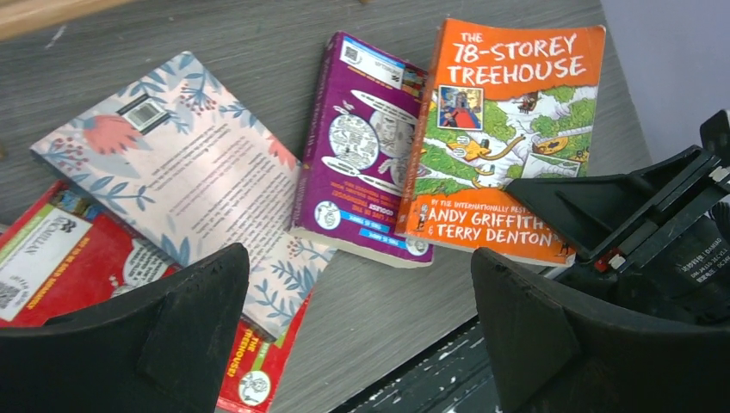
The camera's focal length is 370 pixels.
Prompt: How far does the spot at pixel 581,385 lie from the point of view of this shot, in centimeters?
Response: 7.3cm from the camera.

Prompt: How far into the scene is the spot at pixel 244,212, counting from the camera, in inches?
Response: Somewhere near 11.0in.

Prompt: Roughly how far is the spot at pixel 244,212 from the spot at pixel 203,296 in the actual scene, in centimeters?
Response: It comes to 18.0cm.

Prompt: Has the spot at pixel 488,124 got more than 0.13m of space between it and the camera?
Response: yes

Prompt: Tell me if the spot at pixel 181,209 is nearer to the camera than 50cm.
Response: yes

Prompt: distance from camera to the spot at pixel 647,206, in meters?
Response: The spot at pixel 647,206 sits about 0.243m away.

